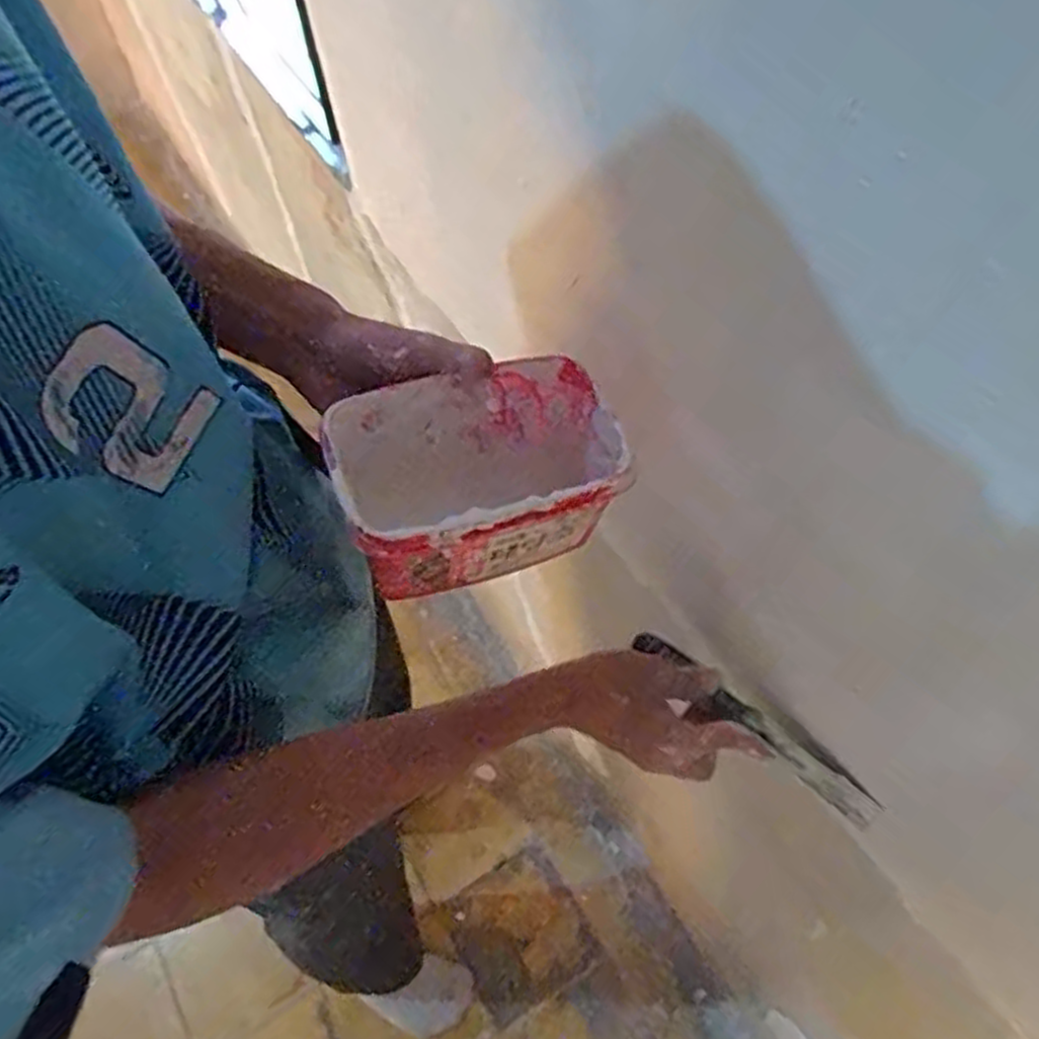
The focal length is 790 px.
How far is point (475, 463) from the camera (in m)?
0.402
